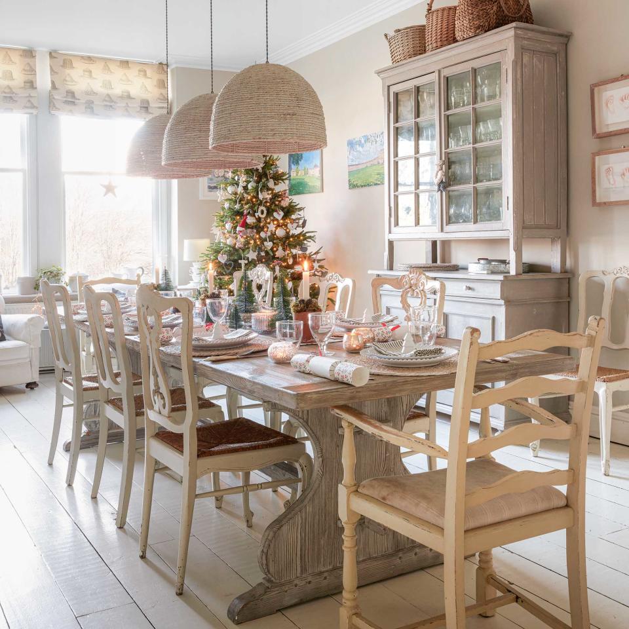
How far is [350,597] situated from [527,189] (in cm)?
277

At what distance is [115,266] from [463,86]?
13.7 ft

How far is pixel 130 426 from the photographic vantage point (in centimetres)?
281

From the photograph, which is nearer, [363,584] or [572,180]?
[363,584]

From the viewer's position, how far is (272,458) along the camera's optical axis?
2326 millimetres

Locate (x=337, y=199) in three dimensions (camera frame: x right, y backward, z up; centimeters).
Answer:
(20, -621, 101)

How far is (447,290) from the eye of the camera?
4332mm

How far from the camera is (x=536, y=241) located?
434 cm

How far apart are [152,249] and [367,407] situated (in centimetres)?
550

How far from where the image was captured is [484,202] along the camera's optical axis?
418 centimetres

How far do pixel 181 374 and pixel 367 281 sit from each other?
2.91m

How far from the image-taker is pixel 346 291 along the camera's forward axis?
3.83 metres

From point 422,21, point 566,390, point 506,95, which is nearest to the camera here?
point 566,390

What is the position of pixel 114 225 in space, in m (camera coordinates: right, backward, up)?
(-2.01, -7.15, 0.90)

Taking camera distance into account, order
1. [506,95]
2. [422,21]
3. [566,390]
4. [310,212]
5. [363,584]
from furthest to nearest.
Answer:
[310,212]
[422,21]
[506,95]
[363,584]
[566,390]

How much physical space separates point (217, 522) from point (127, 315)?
1.23m

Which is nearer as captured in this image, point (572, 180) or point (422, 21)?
point (572, 180)

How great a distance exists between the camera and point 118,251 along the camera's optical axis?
7.16 metres

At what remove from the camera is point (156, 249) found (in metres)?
7.31

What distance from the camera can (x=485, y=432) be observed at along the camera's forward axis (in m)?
2.23

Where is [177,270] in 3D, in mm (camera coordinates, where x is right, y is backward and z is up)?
(-1403, -7293, 454)

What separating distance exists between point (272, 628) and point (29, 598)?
80 centimetres

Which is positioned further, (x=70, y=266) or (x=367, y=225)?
(x=70, y=266)
